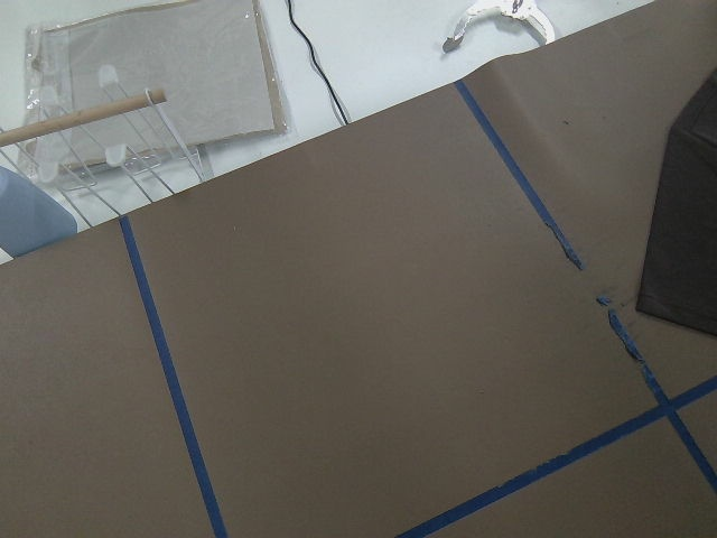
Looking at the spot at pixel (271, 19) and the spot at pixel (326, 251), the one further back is the spot at pixel (271, 19).
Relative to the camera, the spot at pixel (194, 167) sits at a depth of 63.5 cm.
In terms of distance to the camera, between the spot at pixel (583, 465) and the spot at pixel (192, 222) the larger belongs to the spot at pixel (192, 222).
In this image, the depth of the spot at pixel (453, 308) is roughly 50.4 cm.
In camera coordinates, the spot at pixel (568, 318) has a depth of 49.5 cm.
